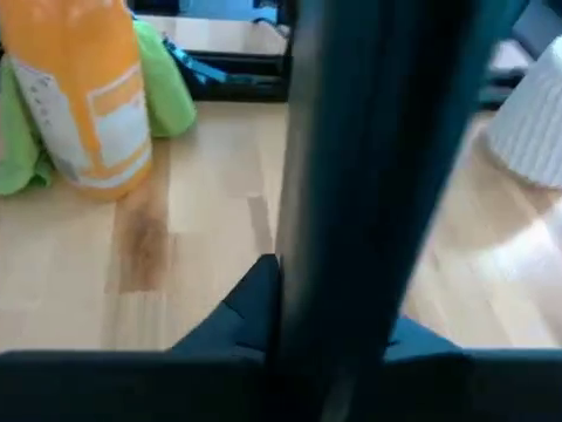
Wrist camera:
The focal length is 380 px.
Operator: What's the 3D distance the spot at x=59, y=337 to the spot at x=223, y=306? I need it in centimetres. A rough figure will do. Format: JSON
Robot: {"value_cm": 25}
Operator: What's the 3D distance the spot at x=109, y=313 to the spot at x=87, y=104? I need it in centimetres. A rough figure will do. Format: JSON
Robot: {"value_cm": 15}
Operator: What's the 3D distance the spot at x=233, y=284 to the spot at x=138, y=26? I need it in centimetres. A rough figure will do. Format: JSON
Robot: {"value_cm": 24}
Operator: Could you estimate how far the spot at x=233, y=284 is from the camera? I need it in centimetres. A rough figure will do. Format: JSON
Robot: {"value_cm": 31}
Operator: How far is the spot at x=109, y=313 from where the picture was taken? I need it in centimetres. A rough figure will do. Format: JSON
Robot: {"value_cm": 28}
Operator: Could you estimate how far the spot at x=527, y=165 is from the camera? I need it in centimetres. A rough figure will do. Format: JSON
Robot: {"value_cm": 44}
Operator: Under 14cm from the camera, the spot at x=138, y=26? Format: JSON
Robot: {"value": false}
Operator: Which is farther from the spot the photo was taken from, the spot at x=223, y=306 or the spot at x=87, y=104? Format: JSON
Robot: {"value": "spot at x=87, y=104"}
